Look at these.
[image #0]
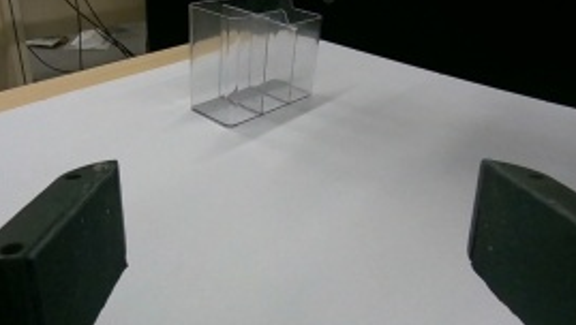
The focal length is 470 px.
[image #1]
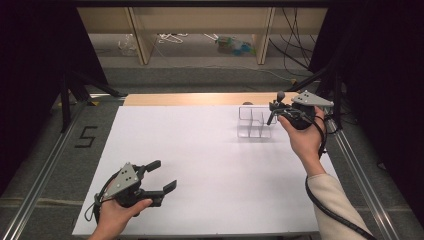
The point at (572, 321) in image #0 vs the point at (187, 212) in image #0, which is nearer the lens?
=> The point at (572, 321) in image #0, I think.
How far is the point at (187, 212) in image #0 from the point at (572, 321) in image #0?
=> That's roughly 26.7 cm.
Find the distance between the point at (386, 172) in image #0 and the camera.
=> I'd say 39.5 cm.
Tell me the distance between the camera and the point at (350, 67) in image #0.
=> About 62.4 cm from the camera.
